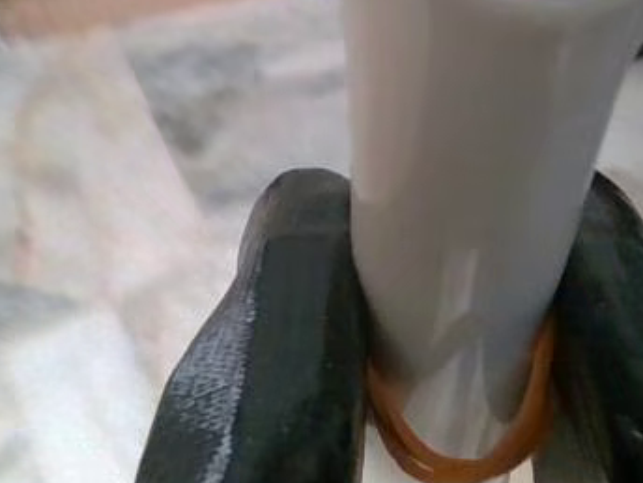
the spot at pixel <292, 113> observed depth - 1.105 m
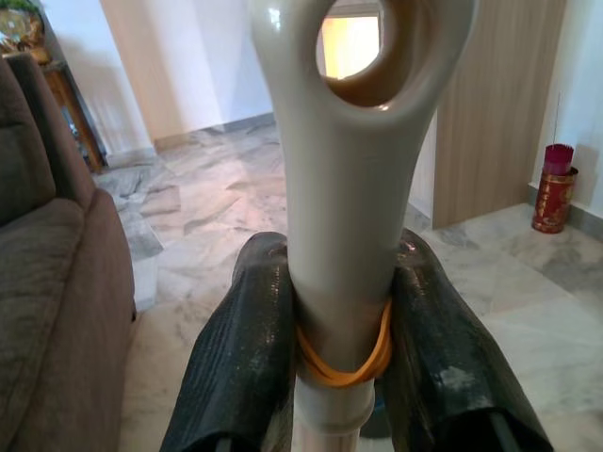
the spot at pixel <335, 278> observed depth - 0.066 m
